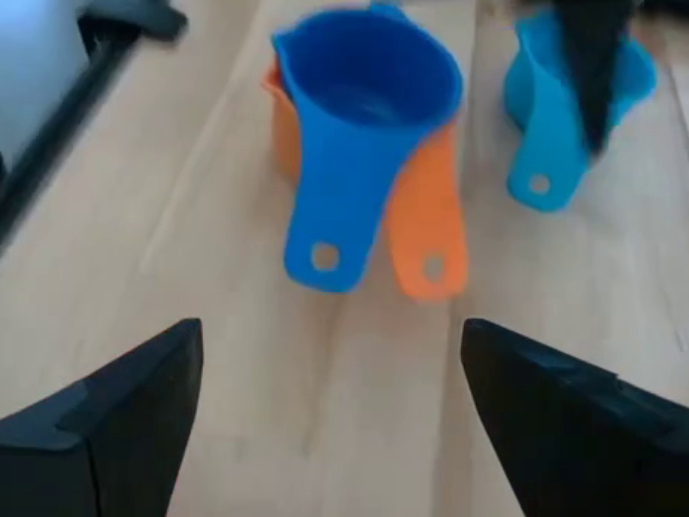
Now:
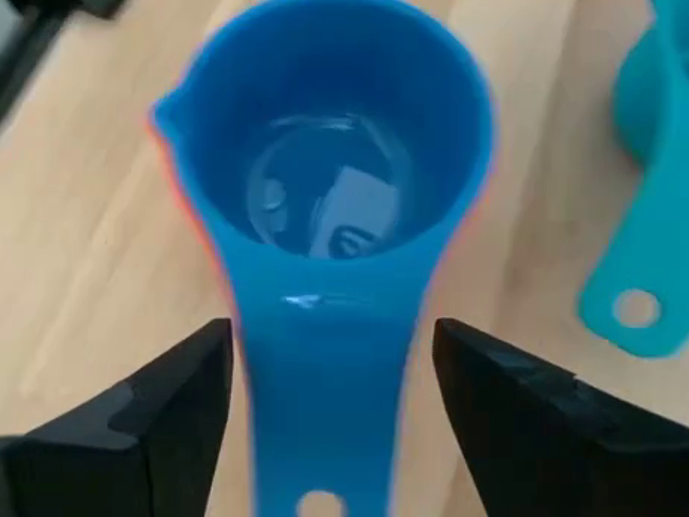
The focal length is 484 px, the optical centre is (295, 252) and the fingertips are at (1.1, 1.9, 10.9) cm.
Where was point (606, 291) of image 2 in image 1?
[522, 175]
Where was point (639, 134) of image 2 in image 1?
[522, 110]
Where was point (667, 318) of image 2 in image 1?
[554, 187]
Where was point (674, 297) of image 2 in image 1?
[556, 177]
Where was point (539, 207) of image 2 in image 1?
[472, 160]
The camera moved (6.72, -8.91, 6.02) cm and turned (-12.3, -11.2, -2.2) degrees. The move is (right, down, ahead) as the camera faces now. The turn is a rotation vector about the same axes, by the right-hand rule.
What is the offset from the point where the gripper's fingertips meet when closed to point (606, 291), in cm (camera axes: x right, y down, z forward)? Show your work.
Match in image 1: (522, 175)
Lens distortion: small
Corrected for the turn = (522, 175) rotated by (12.3, 11.2, 2.2) degrees = (677, 58)
Parallax in y = 58 − 291 = -233 px
Pixels from centre = 58 − 252 = -194 px
Depth = (focal length × move down − pixels from centre × move ahead) ÷ parallax = (484 × (-8.91) − (-194) × 6.02) ÷ (-233) = (-4312.44 − (-1167.88)) ÷ (-233) = -3144.56 ÷ (-233) = 13.5 cm
Right of the camera = (x − centre x) × depth ÷ focal length = (606 − 295) × 13.5 ÷ 484 = 8.7 cm
Down from the camera = (y − centre y) × depth ÷ focal length = (291 − 252) × 13.5 ÷ 484 = 1.1 cm
Offset = (right, down, depth) − fingertips = (8.7, 1.1, 13.5) − (1.1, 1.9, 10.9) = (7.6, -0.8, 2.6) cm
Between the fingers? no
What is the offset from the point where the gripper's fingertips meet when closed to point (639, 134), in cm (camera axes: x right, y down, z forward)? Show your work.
Match in image 1: (522, 110)
Lens distortion: small
Corrected for the turn = (522, 110) rotated by (12.3, 11.2, 2.2) degrees = (692, -28)
Parallax in y = -28 − 134 = -162 px
Pixels from centre = -28 − 252 = -280 px
Depth = (focal length × move down − pixels from centre × move ahead) ÷ parallax = (484 × (-8.91) − (-280) × 6.02) ÷ (-162) = (-4312.44 − (-1685.6)) ÷ (-162) = -2626.84 ÷ (-162) = 16.2 cm
Right of the camera = (x − centre x) × depth ÷ focal length = (639 − 295) × 16.2 ÷ 484 = 11.5 cm
Down from the camera = (y − centre y) × depth ÷ focal length = (134 − 252) × 16.2 ÷ 484 = -3.9 cm
Offset = (right, down, depth) − fingertips = (11.5, -3.9, 16.2) − (1.1, 1.9, 10.9) = (10.4, -5.8, 5.3) cm
Between the fingers? no
